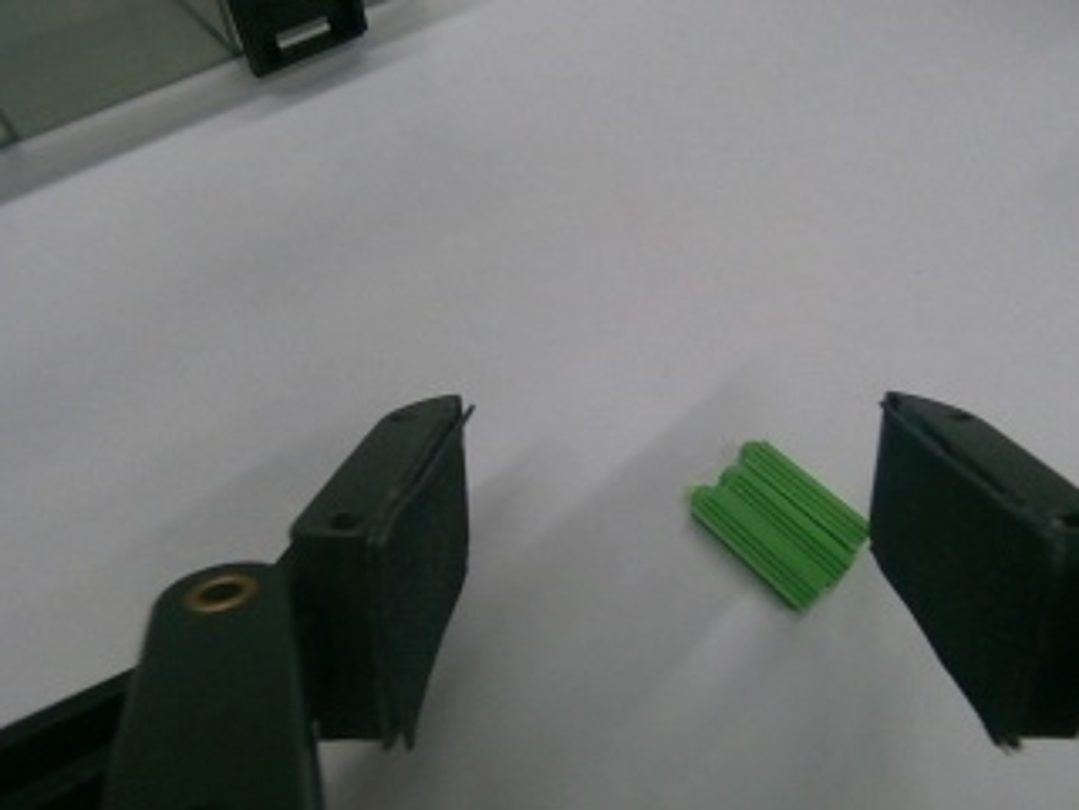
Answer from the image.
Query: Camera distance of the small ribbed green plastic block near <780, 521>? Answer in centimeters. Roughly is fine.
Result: Roughly 12 cm.
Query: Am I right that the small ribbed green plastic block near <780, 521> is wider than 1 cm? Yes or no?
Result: Yes
